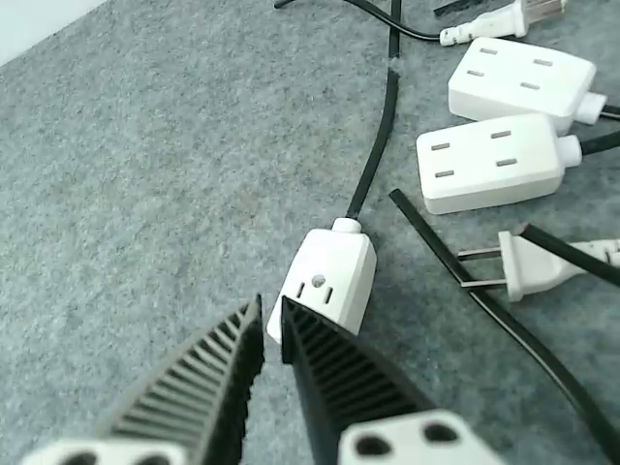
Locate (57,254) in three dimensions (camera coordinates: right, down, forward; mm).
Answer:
(-147, 12, 257)

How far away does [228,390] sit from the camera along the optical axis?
8.9 centimetres

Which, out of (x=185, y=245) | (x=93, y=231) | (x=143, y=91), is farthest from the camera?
(x=143, y=91)

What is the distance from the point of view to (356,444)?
0.073m

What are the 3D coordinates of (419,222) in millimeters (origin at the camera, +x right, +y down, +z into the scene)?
(46, -5, 182)

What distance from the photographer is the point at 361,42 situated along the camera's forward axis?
248 mm

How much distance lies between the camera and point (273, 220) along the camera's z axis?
0.213 meters

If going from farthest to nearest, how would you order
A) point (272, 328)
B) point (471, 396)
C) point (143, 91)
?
point (143, 91) > point (272, 328) > point (471, 396)

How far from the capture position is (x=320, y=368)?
0.097 meters

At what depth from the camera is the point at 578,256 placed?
5.65 inches

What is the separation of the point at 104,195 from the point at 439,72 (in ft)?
0.669

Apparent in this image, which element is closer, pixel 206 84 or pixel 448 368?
pixel 448 368

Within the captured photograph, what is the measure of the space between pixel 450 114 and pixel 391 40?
0.062 meters

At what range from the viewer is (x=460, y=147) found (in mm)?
170

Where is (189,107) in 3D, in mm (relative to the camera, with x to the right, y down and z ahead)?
(-75, -80, 276)

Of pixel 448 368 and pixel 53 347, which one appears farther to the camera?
pixel 53 347

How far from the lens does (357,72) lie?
0.783 feet

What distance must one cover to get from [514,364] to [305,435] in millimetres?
78

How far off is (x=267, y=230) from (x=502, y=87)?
0.119 meters

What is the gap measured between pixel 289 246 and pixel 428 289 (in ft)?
0.217

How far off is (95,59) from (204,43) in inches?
4.00

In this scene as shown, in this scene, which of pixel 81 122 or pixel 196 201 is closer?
pixel 196 201

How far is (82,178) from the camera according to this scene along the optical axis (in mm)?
280
